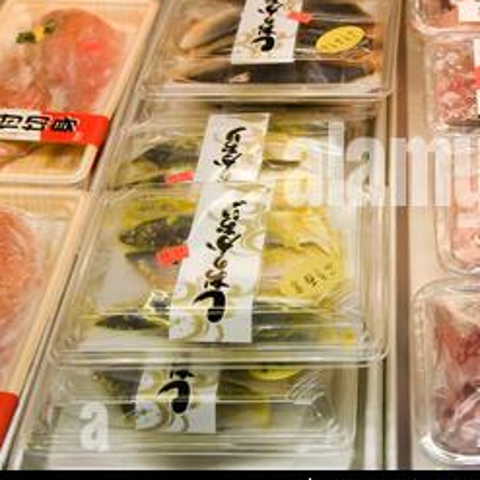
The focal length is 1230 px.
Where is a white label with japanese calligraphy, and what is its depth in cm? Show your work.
Position in the image: (220, 265)
Edges: (203, 341), (241, 183)
Span in the image = √((241 - 203)² + (341 - 183)²) = 163 px
Real span ≈ 10.7 cm
Distance = focal length · real span / span in the image = 1230 · 10.7 / 163 = 80.7 cm
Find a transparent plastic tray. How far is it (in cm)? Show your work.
Position in the image: (286, 288)
Edges: (68, 292), (383, 284)
Span in the image = √((383 - 68)² + (292 - 284)²) = 315 px
Real span ≈ 20.9 cm
Distance = focal length · real span / span in the image = 1230 · 20.9 / 315 = 81.6 cm
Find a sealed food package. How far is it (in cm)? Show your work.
Position in the image: (187, 416)
Edges: (24, 424), (354, 405)
Span in the image = √((354 - 24)² + (424 - 405)²) = 331 px
Real span ≈ 21.2 cm
Distance = focal length · real span / span in the image = 1230 · 21.2 / 331 = 78.8 cm
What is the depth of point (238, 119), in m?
0.935
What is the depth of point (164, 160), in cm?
91.5
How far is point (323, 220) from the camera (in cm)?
85.4
